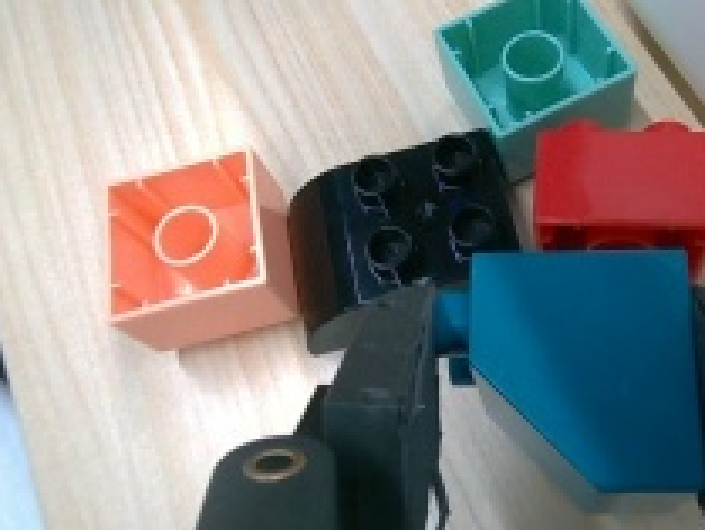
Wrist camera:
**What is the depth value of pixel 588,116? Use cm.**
The z-distance from the camera to pixel 588,116 is 14.5cm.

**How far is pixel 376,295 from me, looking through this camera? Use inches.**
Seen from the camera, pixel 376,295 lies at a depth of 5.5in.

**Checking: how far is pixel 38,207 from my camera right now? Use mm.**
Pixel 38,207 sits 195mm from the camera.

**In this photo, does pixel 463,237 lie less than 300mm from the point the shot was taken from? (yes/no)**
yes

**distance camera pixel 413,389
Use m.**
From the viewpoint of this photo, pixel 413,389 is 0.077m away.

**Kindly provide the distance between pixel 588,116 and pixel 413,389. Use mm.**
Measured in 3D, the distance from pixel 588,116 to pixel 413,389 is 91mm.

